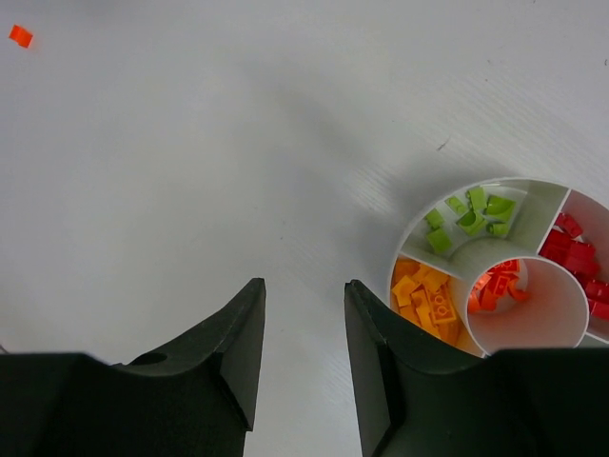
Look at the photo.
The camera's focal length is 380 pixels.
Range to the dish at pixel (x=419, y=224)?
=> 29.4 cm
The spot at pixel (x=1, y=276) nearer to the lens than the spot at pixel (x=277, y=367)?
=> No
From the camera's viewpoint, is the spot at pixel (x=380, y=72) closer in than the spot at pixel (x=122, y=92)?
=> Yes
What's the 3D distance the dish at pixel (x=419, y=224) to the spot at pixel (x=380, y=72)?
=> 13.3 cm
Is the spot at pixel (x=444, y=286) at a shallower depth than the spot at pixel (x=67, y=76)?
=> Yes
